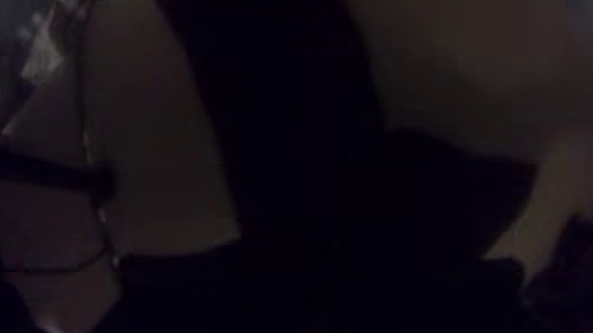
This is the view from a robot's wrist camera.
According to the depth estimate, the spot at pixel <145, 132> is 31 cm from the camera.
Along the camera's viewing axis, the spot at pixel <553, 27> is 26 cm out.
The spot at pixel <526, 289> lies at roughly 23 cm from the camera.
